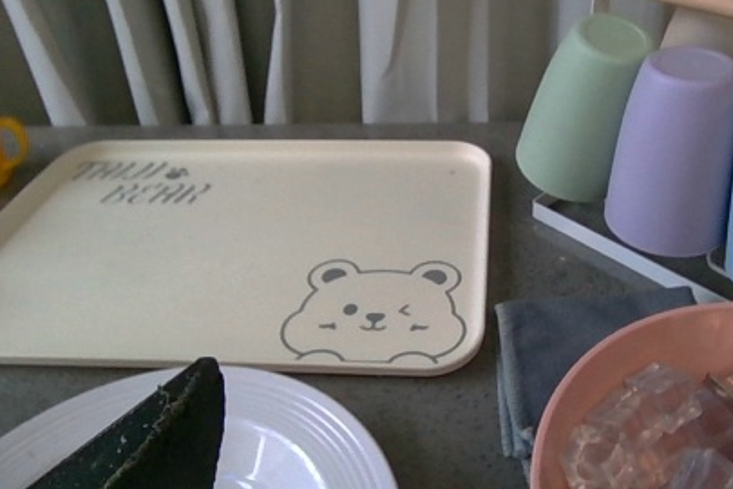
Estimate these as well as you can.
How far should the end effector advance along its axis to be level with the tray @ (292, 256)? ~358 millimeters.
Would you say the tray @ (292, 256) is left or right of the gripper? Left.
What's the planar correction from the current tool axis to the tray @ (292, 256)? Left 132 millimeters / down 212 millimeters.
